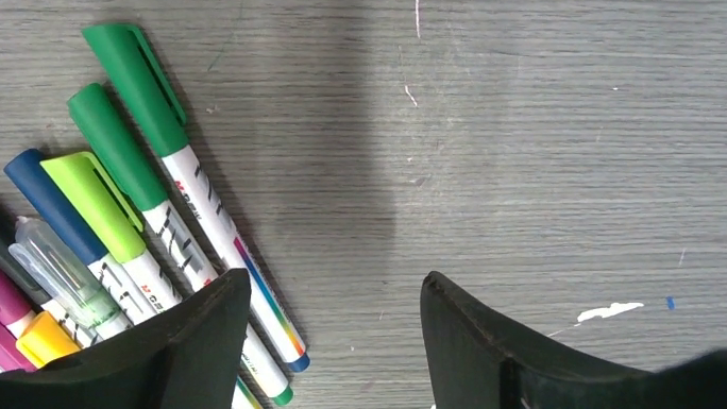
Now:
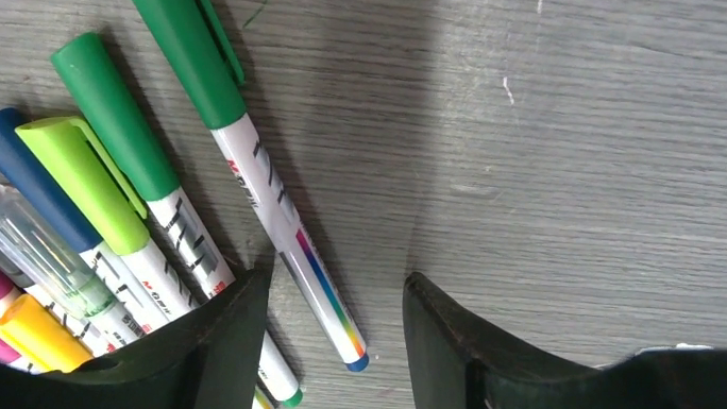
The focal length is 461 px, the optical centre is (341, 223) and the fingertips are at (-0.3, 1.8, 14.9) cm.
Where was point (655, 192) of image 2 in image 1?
[546, 165]
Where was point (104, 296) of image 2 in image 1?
[109, 307]
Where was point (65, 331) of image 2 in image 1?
[75, 345]
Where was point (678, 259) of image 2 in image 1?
[584, 222]
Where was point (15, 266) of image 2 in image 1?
[35, 282]
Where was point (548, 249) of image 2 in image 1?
[475, 224]
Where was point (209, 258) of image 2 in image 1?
[196, 259]
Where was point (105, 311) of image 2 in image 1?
[110, 321]
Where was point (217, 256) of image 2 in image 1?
[202, 257]
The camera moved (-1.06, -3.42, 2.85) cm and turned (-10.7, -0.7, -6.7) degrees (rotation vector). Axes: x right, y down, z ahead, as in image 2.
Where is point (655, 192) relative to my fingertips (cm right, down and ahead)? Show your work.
In image 1: (546, 165)
Lens distortion: small
Corrected for the turn = (546, 165) rotated by (10.7, 0.7, 6.7) degrees = (571, 100)
Disparity in y = 100 − 192 = -92 px
Pixels from centre = 100 − 223 = -123 px
Depth = (focal length × move down − pixels from centre × move ahead) / disparity = (461 × (-3.42) − (-123) × 2.85) / (-92) = (-1576.62 − (-350.55)) / (-92) = -1226.07 / (-92) = 13.3 cm
Right of the camera = (x − centre x) × depth / focal length = (655 − 341) × 13.3 / 461 = 9.1 cm
Down from the camera = (y − centre y) × depth / focal length = (192 − 223) × 13.3 / 461 = -0.9 cm
From the fingertips = (right, down, depth) − fingertips = (9.1, -0.9, 13.3) − (-0.3, 1.8, 14.9) = (9.4, -2.7, -1.6) cm
Between the fingers? no
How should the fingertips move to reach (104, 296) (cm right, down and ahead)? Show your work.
In image 1: (109, 307)
Lens distortion: small
Corrected for the turn = (109, 307) rotated by (10.7, 0.7, 6.7) degrees = (115, 193)
Disparity in y = 193 − 296 = -103 px
Pixels from centre = 193 − 223 = -30 px
Depth = (focal length × move down − pixels from centre × move ahead) / disparity = (461 × (-3.42) − (-30) × 2.85) / (-103) = (-1576.62 − (-85.5)) / (-103) = -1491.12 / (-103) = 14.5 cm
Right of the camera = (x − centre x) × depth / focal length = (104 − 341) × 14.5 / 461 = -7.5 cm
Down from the camera = (y − centre y) × depth / focal length = (296 − 223) × 14.5 / 461 = 2.3 cm
From the fingertips = (right, down, depth) − fingertips = (-7.5, 2.3, 14.5) − (-0.3, 1.8, 14.9) = (-7.2, 0.5, -0.4) cm
Between the fingers? no
